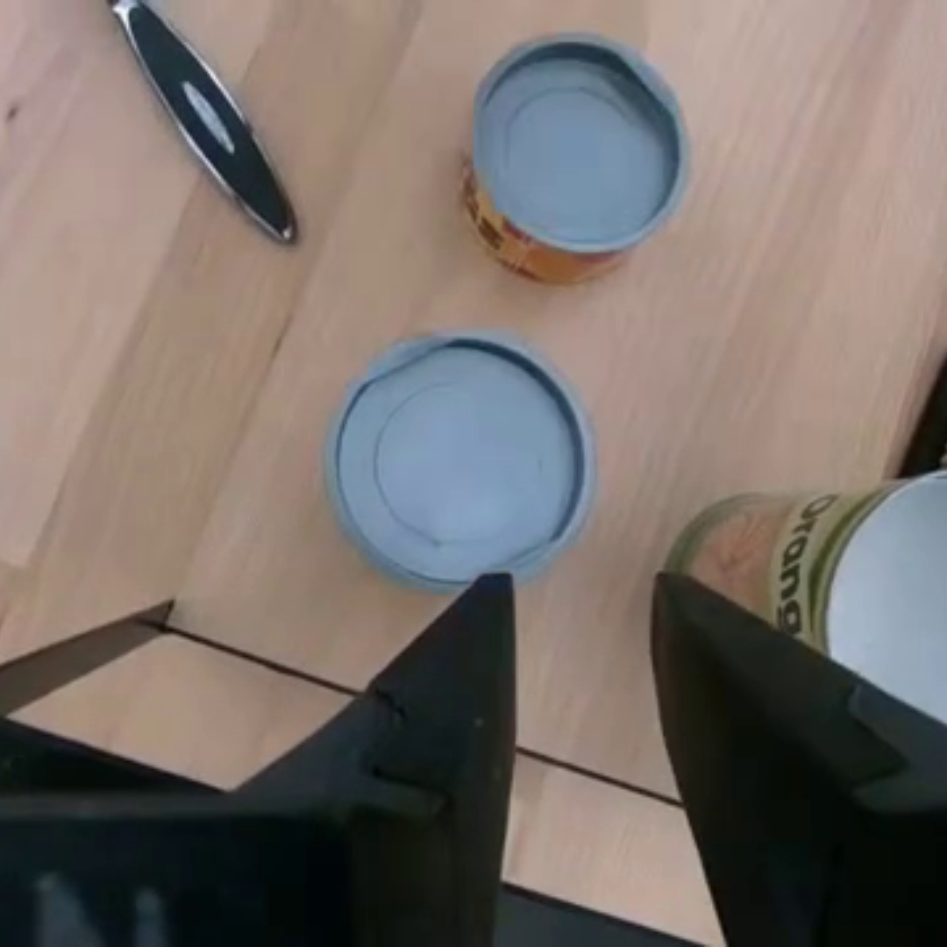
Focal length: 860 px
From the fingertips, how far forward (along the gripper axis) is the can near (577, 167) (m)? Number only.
0.168
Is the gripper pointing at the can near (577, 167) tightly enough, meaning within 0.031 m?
no
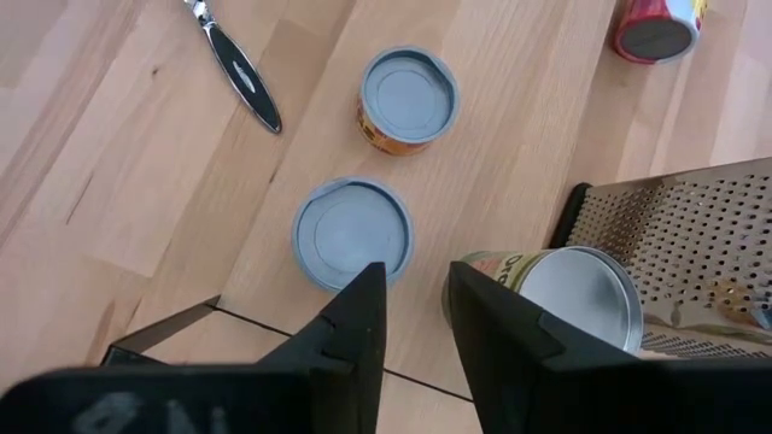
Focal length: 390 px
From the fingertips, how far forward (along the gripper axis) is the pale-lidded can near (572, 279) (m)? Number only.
0.067
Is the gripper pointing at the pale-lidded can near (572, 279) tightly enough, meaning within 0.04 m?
no
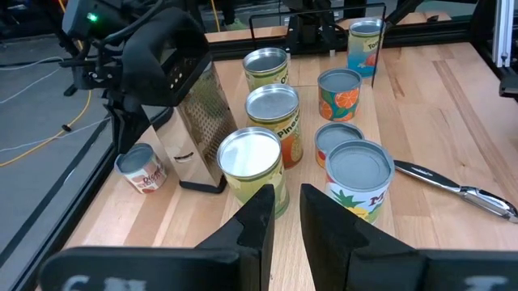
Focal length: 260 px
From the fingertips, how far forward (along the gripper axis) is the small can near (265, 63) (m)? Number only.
0.312
